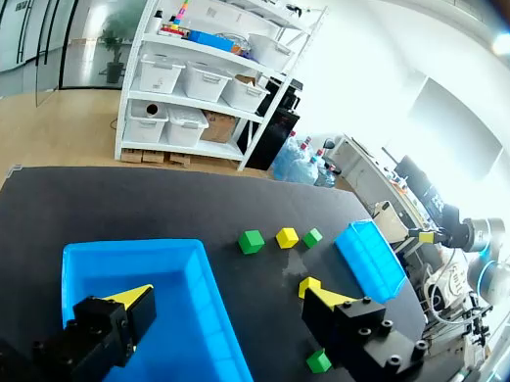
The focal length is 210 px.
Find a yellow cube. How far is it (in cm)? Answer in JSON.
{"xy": [288, 238], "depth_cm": 39.0}
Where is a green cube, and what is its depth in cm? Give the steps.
Pixel: (251, 241)
Endpoints: (245, 231), (256, 252)
Size in the image = sqrt((256 - 245)**2 + (252 - 231)**2) = 24 px
Real size ~ 4.2 cm
Depth = focal length * real size / size in the image = 210 * 4.2 / 24 = 36.8 cm
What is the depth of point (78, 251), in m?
0.180
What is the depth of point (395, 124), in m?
2.434
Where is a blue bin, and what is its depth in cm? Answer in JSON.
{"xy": [361, 244], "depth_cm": 42.2}
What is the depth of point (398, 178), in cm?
203.8
